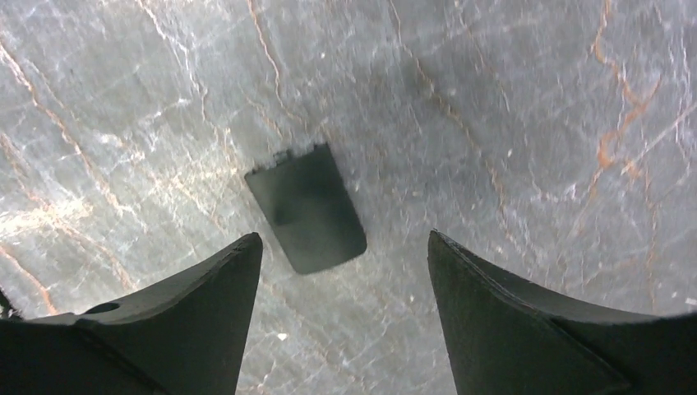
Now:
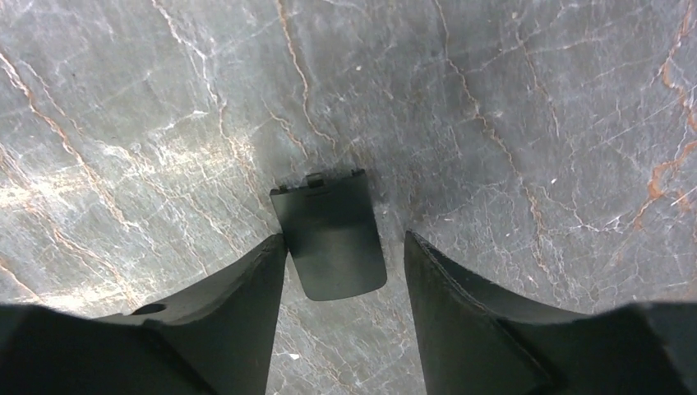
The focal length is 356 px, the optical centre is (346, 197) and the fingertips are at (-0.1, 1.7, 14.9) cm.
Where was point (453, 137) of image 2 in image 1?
[413, 114]
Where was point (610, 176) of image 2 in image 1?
[561, 147]
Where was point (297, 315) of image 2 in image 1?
[282, 294]
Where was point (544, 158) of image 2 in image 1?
[498, 132]
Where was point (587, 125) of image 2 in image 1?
[533, 100]
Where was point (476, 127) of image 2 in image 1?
[433, 105]
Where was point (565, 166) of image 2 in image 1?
[518, 139]
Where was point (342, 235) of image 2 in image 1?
[317, 209]
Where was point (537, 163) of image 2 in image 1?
[492, 136]
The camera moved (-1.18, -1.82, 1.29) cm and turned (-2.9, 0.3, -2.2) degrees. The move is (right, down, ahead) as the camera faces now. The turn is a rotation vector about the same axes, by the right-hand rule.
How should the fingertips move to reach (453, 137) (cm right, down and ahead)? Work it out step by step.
In image 1: (413, 114)
Lens distortion: small
Corrected for the turn = (413, 114) rotated by (2.9, -0.3, 2.2) degrees = (415, 98)
Shift in y = 98 − 137 = -39 px
Pixels from centre = 98 − 197 = -99 px
Depth = (focal length × move down − pixels from centre × move ahead) ÷ shift = (356 × (-1.82) − (-99) × 1.29) ÷ (-39) = (-647.92 − (-127.71)) ÷ (-39) = -520.21 ÷ (-39) = 13.3 cm
Right of the camera = (x − centre x) × depth ÷ focal length = (453 − 346) × 13.3 ÷ 356 = 4.0 cm
Down from the camera = (y − centre y) × depth ÷ focal length = (137 − 197) × 13.3 ÷ 356 = -2.2 cm
Offset = (right, down, depth) − fingertips = (4.0, -2.2, 13.3) − (-0.1, 1.7, 14.9) = (4.1, -3.9, -1.6) cm
If I closed now, would that point be between the fingertips? no
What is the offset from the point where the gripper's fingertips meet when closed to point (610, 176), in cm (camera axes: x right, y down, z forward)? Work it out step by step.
In image 1: (561, 147)
Lens distortion: small
Corrected for the turn = (561, 147) rotated by (2.9, -0.3, 2.2) degrees = (562, 137)
Shift in x = 562 − 610 = -48 px
Pixels from centre = 562 − 346 = 216 px
Depth = (focal length × move right − pixels from centre × move ahead) ÷ shift = (356 × (-1.18) − 216 × 1.29) ÷ (-48) = (-420.08 − 278.64) ÷ (-48) = -698.72 ÷ (-48) = 14.6 cm
Right of the camera = (x − centre x) × depth ÷ focal length = (610 − 346) × 14.6 ÷ 356 = 10.8 cm
Down from the camera = (y − centre y) × depth ÷ focal length = (176 − 197) × 14.6 ÷ 356 = -0.9 cm
Offset = (right, down, depth) − fingertips = (10.8, -0.9, 14.6) − (-0.1, 1.7, 14.9) = (10.9, -2.6, -0.3) cm
If I closed now, would that point be between the fingertips? no
